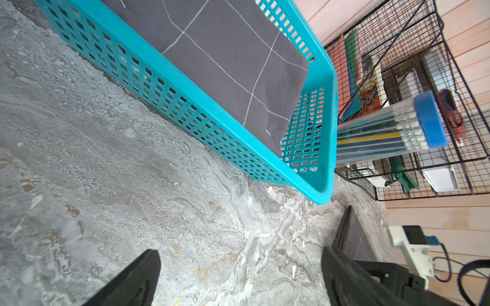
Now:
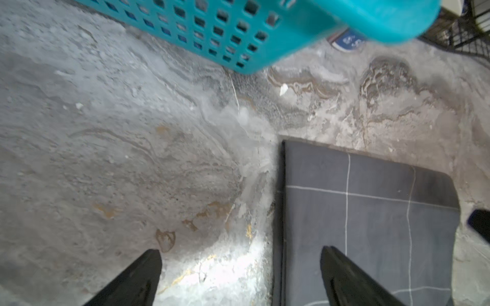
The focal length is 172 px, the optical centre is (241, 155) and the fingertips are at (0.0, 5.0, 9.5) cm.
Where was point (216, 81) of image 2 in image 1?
[240, 180]
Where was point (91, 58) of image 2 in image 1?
[186, 159]
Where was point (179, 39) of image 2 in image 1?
[227, 157]
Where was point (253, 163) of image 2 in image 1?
[251, 230]
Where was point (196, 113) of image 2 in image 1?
[228, 196]
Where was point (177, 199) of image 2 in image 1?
[212, 247]
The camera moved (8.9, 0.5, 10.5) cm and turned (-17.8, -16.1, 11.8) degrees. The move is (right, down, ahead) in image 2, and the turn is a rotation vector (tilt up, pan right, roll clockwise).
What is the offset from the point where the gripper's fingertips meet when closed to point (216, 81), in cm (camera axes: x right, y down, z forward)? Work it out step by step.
In image 1: (240, 180)
Lens distortion: small
With the camera's turn undone = (240, 180) rotated by (17.8, 16.1, -11.8) degrees = (289, 120)
Disparity in x = 289 − 216 = 73 px
Pixels from centre = 289 − 241 = 48 px
Depth = (focal length × move right − pixels from centre × move ahead) / disparity = (172 × 8.9 − 48 × 10.5) / 73 = (1530.8 − 504) / 73 = 1026.8 / 73 = 14.1 cm
Right of the camera ≈ -2.0 cm
Down from the camera ≈ -5.7 cm
From the fingertips = (right, down, depth) − fingertips = (-2.0, -5.7, 14.1) − (0.0, 5.0, 9.5) = (-2.0, -10.7, 4.6) cm
Would the fingertips close on that exact spot? no
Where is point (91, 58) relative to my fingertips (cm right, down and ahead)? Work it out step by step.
In image 1: (186, 159)
Lens distortion: small
With the camera's turn undone = (186, 159) rotated by (17.8, 16.1, -11.8) degrees = (232, 112)
Disparity in x = 232 − 91 = 141 px
Pixels from centre = 232 − 241 = -9 px
Depth = (focal length × move right − pixels from centre × move ahead) / disparity = (172 × 8.9 − (-9) × 10.5) / 141 = (1530.8 − (-94.5)) / 141 = 1625.3 / 141 = 11.5 cm
Right of the camera ≈ -10.1 cm
Down from the camera ≈ -6.1 cm
From the fingertips = (right, down, depth) − fingertips = (-10.1, -6.1, 11.5) − (0.0, 5.0, 9.5) = (-10.1, -11.1, 2.0) cm
Would the fingertips close on that exact spot? no
